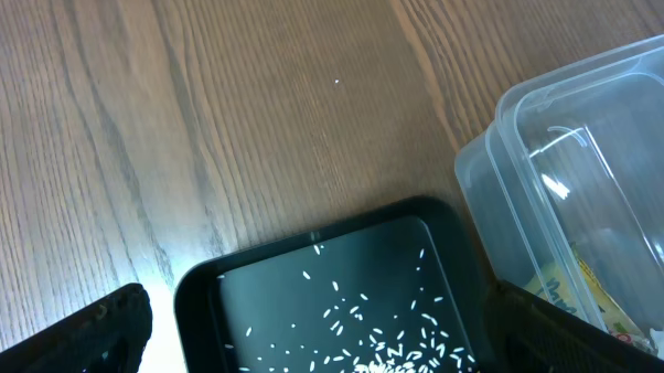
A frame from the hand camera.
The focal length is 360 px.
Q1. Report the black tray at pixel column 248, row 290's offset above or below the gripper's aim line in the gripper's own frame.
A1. It's 115 millimetres down in the gripper's frame.

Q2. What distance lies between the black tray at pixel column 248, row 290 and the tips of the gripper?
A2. Estimated at 175 millimetres.

